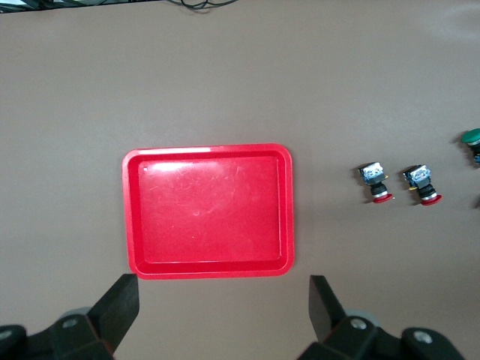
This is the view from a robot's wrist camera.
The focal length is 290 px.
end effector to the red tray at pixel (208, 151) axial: 41 cm
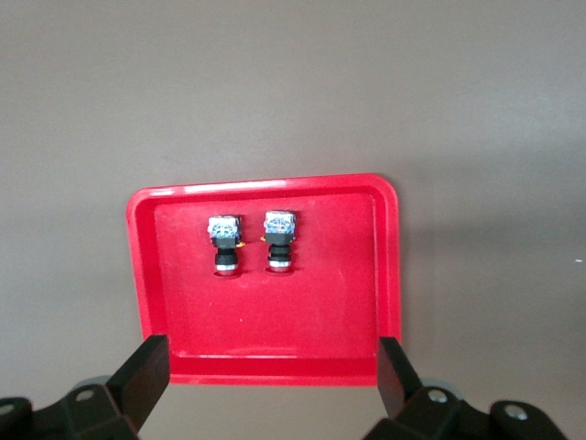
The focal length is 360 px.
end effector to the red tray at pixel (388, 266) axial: 26 cm
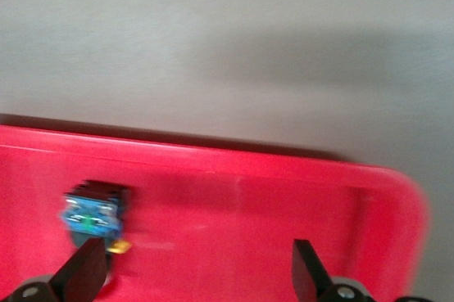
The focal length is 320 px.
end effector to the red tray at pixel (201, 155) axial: 3 cm
